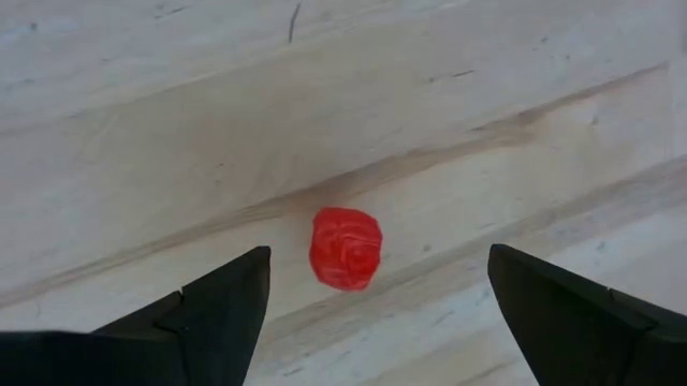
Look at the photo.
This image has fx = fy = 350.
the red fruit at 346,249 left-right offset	Left: 1.0 cm.
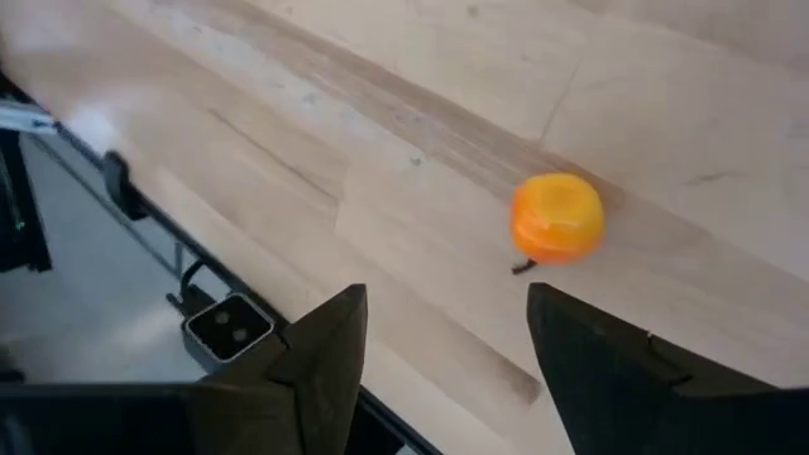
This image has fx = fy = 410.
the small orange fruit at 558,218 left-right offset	Right: 3.7 cm.
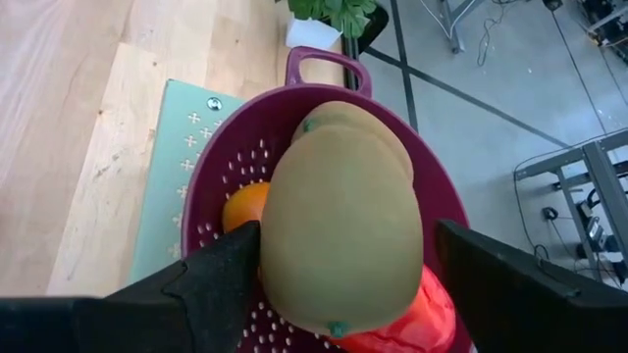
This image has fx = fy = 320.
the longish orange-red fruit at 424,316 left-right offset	Right: 3.3 cm.
